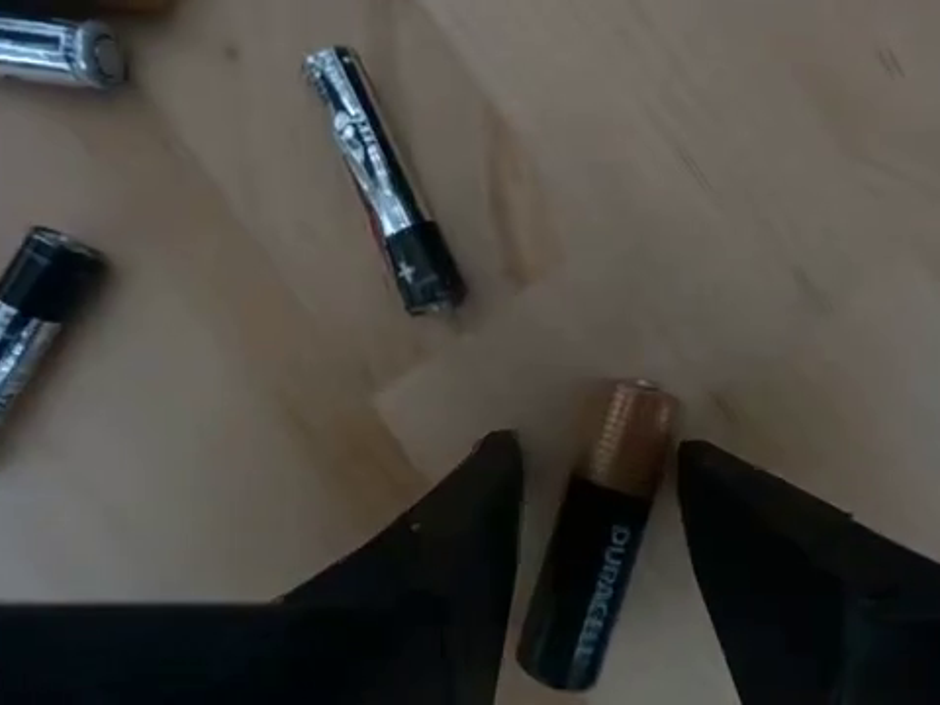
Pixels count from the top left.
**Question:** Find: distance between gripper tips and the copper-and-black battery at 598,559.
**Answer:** Approximately 0.018 metres.

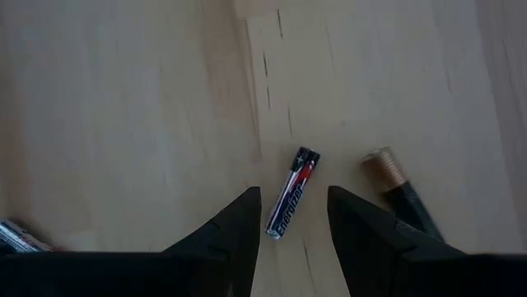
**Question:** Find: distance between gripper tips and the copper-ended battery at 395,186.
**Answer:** Approximately 0.047 metres.

